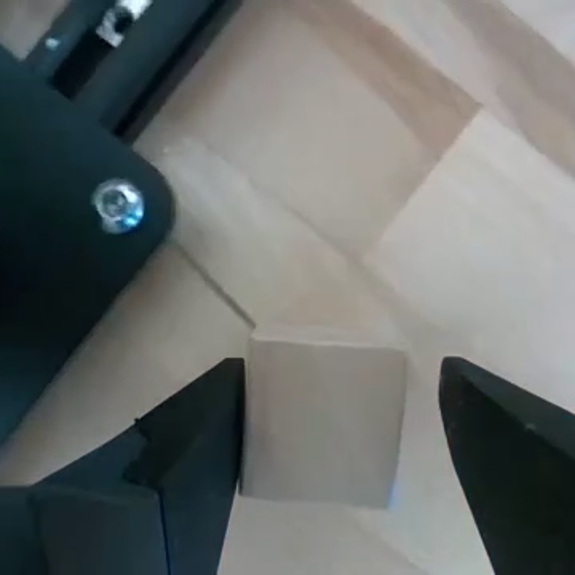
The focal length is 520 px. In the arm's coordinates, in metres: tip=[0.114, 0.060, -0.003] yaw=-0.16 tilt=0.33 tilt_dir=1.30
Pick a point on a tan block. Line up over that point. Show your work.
Tan block: at (325, 376)
Going straight down, the gripper lands at: (333, 383)
Error right in the picture ≈ -0.003 m
Error up in the picture ≈ 0.004 m
Picture right, in the arm's axes = (cos(yaw), sin(yaw)) = (cos(-0.16), sin(-0.16)) = (0.987, -0.159)
Picture up, in the arm's axes = (-sin(yaw), cos(yaw)) = (0.159, 0.987)
Move = error right × picture right + error up × picture up = -0.003 × (0.987, -0.159) + 0.004 × (0.159, 0.987) = (-0.002, 0.004) m
New position = tip + move = (0.114, 0.060) + (-0.002, 0.004) = (0.112, 0.064) m
Distance to move = √((-0.002)² + 0.004²) = 0.004 m
Lined up before the move (within 0.02 m)? 0.004 < 0.02, so yes
